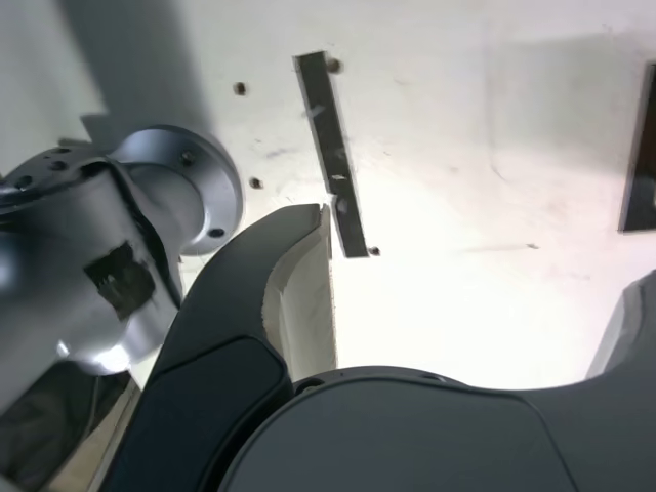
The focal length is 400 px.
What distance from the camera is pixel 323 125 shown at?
0.266 metres

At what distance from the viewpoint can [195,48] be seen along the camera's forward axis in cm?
25.5

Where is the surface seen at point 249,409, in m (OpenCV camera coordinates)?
(-0.012, 0.025, 0.062)

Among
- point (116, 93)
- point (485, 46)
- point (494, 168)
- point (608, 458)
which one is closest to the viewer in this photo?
point (608, 458)

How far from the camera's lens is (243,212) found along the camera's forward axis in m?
0.315

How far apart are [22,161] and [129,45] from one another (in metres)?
0.152

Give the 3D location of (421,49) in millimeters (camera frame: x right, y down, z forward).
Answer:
(56, -114, 231)

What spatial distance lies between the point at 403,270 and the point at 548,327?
12.6cm

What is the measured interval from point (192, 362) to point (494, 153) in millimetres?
240

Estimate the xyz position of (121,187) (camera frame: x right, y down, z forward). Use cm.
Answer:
(-11.2, -3.3, 21.9)

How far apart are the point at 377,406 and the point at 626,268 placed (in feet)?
0.987

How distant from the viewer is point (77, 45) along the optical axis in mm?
268

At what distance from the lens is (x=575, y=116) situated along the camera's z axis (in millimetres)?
234

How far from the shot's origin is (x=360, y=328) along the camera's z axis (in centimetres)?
35.7

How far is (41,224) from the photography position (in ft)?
0.602

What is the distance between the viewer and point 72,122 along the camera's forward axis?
301 mm

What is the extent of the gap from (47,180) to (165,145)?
9.8 centimetres

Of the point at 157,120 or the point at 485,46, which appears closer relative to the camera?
the point at 485,46

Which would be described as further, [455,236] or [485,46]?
[455,236]

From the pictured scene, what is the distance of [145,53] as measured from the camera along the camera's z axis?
0.861 ft

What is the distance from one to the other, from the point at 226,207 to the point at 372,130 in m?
0.121

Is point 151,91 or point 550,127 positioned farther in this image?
point 151,91

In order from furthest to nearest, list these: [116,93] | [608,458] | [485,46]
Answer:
1. [116,93]
2. [485,46]
3. [608,458]
